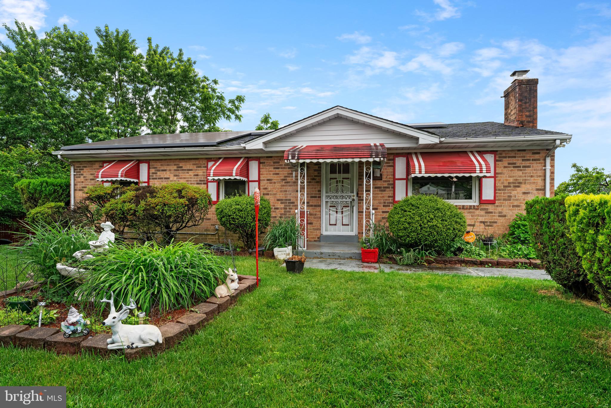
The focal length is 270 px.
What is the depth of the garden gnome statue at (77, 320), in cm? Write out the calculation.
Endpoints: (72, 306), (73, 336)
Real size ≈ 31.3 cm
Size in the image = √((73 − 72)² + (336 − 306)²) = 30 px
Depth = focal length × real size ÷ size in the image = 270 × 31.3 ÷ 30 = 281.7 cm
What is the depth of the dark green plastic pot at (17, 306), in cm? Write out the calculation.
Endpoints: (6, 306), (32, 306)
Real size ≈ 32.4 cm
Size in the image = 32 − 6 = 26 px
Depth = focal length × real size ÷ size in the image = 270 × 32.4 ÷ 26 = 336.5 cm
